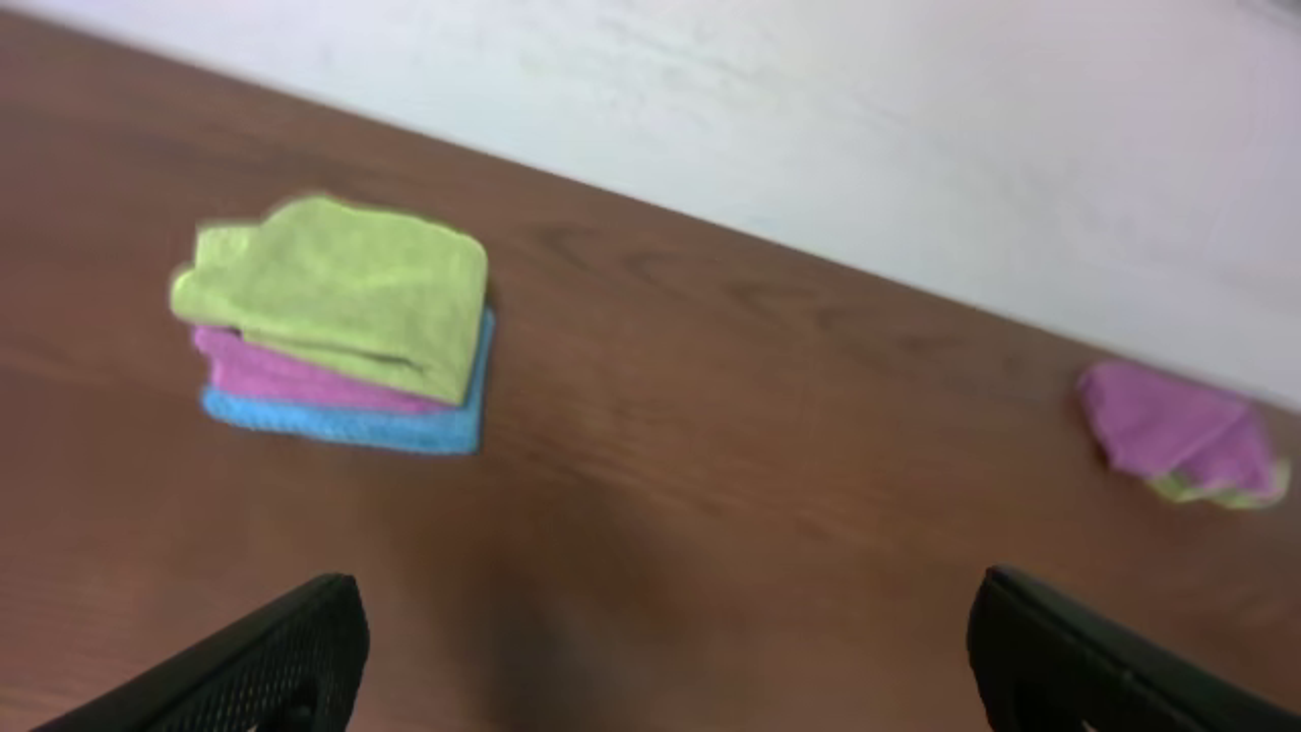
the green cloth at pixel (346, 285) tip-to-tip length = 18.2cm
